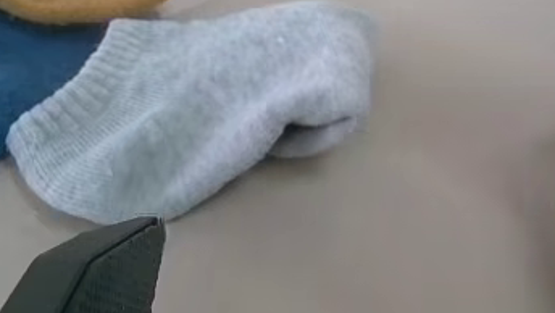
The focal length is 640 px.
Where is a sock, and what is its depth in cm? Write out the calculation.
Position in the image: (176, 107)
Endpoints: (10, 132), (368, 96)
Size in pixels = √((368 - 10)² + (132 - 96)²) = 360 px
Real size ≈ 10.8 cm
Depth = focal length × real size / size in pixels = 640 × 10.8 / 360 = 19.2 cm
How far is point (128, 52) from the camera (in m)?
0.214
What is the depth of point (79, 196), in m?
0.180
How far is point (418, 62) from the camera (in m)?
0.246
